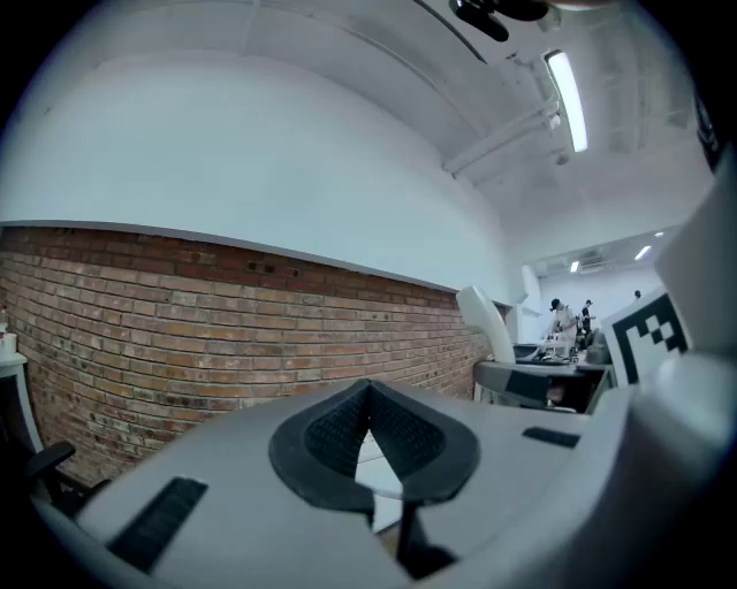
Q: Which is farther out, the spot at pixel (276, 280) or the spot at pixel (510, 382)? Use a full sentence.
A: Of the pair the spot at pixel (276, 280) and the spot at pixel (510, 382), the one farther out is the spot at pixel (276, 280).
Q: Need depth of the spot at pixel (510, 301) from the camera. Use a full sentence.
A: Looking through the camera, the spot at pixel (510, 301) is about 2.25 metres away.
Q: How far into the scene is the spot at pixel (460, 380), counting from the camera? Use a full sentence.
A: The photo places the spot at pixel (460, 380) at a depth of 1.38 metres.
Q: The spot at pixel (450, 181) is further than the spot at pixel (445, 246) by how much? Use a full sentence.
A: Along the depth axis, the spot at pixel (450, 181) lies beyond the spot at pixel (445, 246) by 0.35 metres.
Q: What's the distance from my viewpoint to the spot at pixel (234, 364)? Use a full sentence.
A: The range from the camera to the spot at pixel (234, 364) is 0.57 metres.
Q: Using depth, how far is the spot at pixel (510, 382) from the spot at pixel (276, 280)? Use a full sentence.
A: The vector from the spot at pixel (510, 382) to the spot at pixel (276, 280) has a length of 0.81 metres.
